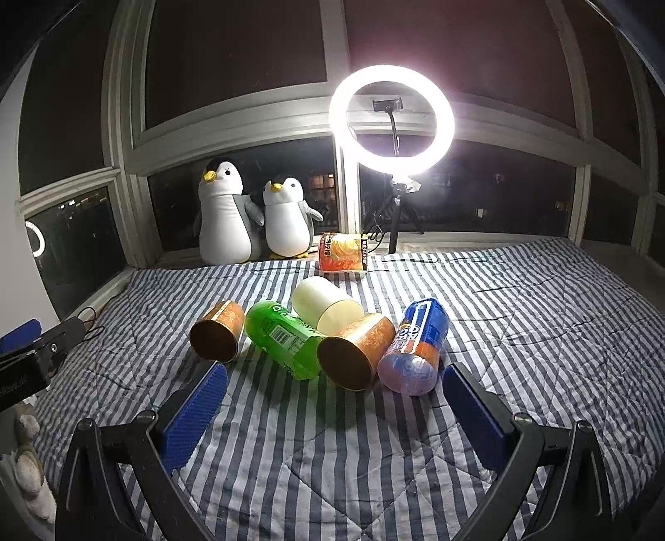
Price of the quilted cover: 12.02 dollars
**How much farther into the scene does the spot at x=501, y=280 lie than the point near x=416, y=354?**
Looks like 22.3 centimetres.

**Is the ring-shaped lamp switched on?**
Yes, it is.

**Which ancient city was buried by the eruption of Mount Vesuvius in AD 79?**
Pompeii

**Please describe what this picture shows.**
Several bottles and cylindrical containers lie on a striped quilted cover between two gripper jaws, with two plush penguins and a glowing ring light by dark windows behind them.

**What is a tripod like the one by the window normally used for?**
Holding a light or camera steady

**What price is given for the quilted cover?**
The quilted cover is priced at 12.02 dollars.

